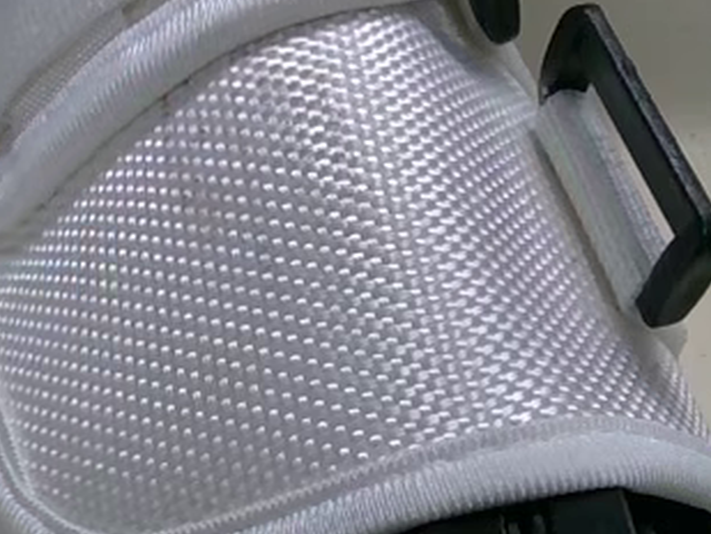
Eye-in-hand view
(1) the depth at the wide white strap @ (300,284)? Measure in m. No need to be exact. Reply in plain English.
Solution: The wide white strap @ (300,284) appears at a camera distance of 0.08 metres.
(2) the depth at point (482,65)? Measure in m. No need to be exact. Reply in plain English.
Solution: Point (482,65) appears at a camera distance of 0.10 metres.
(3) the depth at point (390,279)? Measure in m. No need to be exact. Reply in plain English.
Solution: Point (390,279) appears at a camera distance of 0.08 metres.
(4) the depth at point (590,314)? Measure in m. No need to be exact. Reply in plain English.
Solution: Point (590,314) appears at a camera distance of 0.08 metres.
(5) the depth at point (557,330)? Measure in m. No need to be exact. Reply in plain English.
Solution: Point (557,330) appears at a camera distance of 0.08 metres.
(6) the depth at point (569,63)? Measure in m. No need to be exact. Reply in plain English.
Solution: Point (569,63) appears at a camera distance of 0.10 metres.
